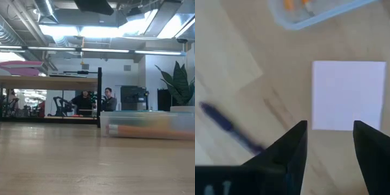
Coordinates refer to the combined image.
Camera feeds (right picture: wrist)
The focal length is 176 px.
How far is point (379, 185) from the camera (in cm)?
7.5
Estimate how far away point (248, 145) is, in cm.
21.0
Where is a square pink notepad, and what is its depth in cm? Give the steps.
Location: (349, 95)
Opposite edges: (312, 95), (383, 96)
Apparent span = sqrt((383 - 312)**2 + (96 - 95)**2) = 71 px
True span ~ 7.9 cm
Depth = focal length * true span / apparent span = 176 * 7.9 / 71 = 19.6 cm
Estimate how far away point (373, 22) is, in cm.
17.7
